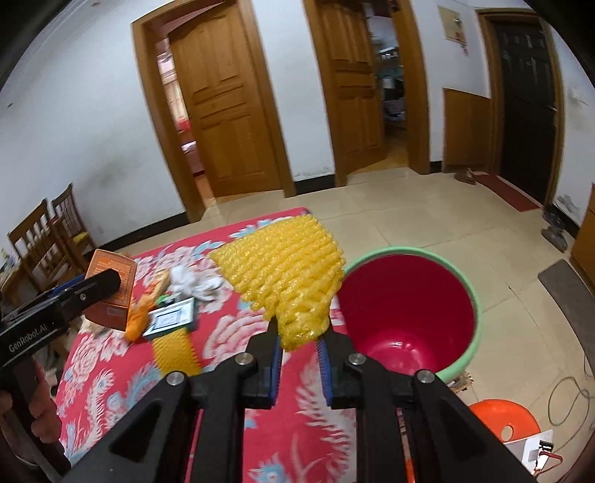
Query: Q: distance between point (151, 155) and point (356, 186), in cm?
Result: 176.7 cm
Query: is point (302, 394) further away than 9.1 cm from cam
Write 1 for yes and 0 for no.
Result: 1
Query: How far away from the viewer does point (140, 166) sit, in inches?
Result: 58.8 in
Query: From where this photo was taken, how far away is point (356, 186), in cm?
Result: 185.9 cm
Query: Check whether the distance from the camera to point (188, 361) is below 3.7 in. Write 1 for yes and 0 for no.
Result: 0
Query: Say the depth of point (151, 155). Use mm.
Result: 1459 mm
